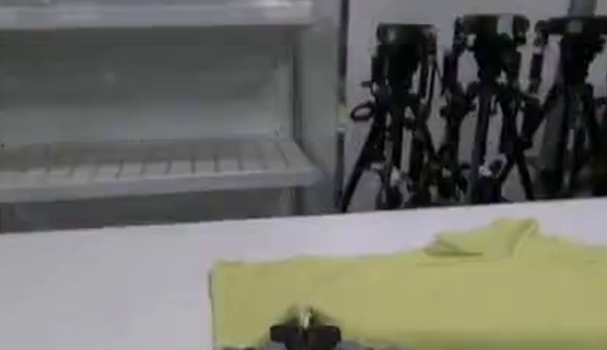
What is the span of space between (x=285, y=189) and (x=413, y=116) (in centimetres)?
44.7

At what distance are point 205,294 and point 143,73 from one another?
1058 mm

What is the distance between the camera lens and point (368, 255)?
1.955ft

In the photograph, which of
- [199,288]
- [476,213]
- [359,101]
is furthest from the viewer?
[359,101]

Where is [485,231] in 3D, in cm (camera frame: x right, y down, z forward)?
(23.7, 7.5, 66.1)

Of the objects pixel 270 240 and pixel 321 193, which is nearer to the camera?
pixel 270 240

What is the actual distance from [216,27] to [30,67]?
52.1 centimetres

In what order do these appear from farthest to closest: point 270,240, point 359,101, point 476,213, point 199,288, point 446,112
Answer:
point 359,101 → point 446,112 → point 476,213 → point 270,240 → point 199,288

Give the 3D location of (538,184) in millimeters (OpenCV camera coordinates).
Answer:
(754, 35, 1646)

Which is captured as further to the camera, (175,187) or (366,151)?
(366,151)

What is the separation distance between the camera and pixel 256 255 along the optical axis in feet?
1.959

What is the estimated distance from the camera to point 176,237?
2.121 feet

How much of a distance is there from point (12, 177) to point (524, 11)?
5.728 ft

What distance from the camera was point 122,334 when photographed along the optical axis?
435mm

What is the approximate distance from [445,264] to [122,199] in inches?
43.38

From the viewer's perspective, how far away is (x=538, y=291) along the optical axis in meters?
0.512

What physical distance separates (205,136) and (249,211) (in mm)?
263

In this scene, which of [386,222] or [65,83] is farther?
[65,83]

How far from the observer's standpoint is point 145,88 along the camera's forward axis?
4.674 feet

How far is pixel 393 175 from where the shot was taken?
1.337 metres

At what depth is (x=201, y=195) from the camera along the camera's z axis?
1475 mm

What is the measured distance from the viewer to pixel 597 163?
1441 millimetres

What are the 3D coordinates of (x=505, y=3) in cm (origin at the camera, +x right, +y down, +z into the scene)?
(70.7, -59.8, 183.8)
